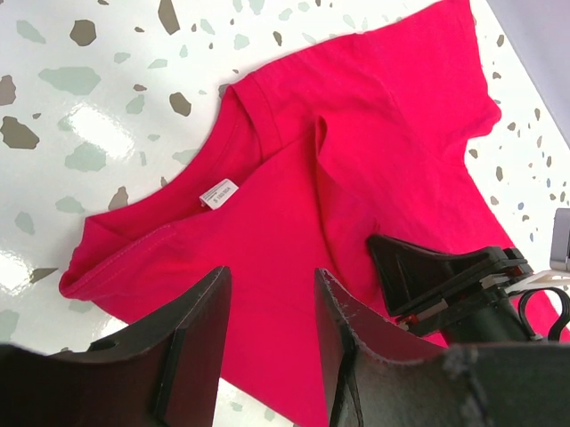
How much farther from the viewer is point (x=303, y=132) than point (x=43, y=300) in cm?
8.2
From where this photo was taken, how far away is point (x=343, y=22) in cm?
33.4
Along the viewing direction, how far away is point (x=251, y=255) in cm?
29.5
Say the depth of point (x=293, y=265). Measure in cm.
31.5
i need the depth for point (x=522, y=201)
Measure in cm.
49.5
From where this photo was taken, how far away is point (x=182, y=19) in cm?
26.4
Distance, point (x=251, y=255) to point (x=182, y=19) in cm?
19.4
